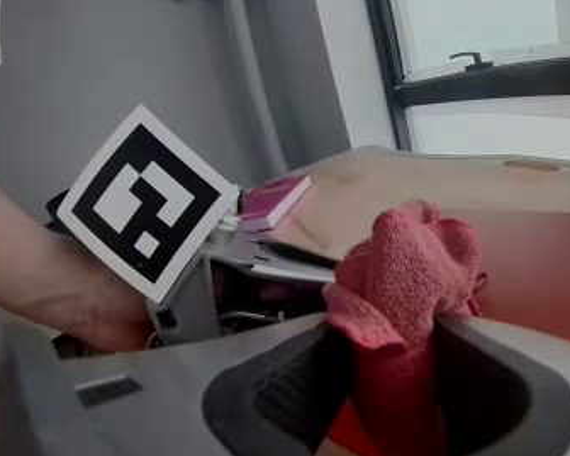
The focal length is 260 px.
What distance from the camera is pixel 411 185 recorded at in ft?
1.468

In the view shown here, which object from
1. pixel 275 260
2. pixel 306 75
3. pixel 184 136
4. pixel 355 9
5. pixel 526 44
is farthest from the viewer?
pixel 184 136

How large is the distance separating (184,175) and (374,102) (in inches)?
44.68

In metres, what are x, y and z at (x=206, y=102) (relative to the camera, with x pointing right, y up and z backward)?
(-0.620, 0.873, -1.822)

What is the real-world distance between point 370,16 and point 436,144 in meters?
0.686

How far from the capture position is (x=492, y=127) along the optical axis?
0.655 meters

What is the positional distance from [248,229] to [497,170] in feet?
1.647

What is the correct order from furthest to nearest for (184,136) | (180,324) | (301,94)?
(184,136) > (301,94) > (180,324)

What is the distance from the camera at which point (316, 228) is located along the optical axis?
443 millimetres

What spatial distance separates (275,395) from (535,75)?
2.929ft

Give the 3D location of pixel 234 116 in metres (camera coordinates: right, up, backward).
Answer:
(-0.409, 0.808, -1.889)

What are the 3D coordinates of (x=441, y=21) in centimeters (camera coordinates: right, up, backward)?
(53.1, 80.1, -65.2)

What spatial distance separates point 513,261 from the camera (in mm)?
153

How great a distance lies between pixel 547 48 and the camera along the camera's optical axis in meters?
0.353

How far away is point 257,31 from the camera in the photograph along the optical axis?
4.656ft

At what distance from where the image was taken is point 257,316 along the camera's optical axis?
6.17 inches

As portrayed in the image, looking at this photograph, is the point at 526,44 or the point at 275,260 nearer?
the point at 275,260

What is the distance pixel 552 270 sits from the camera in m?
0.124

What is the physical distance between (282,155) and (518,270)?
1584 mm

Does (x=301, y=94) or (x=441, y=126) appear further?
(x=301, y=94)

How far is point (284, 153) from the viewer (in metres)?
1.698

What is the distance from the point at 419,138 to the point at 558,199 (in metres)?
0.979
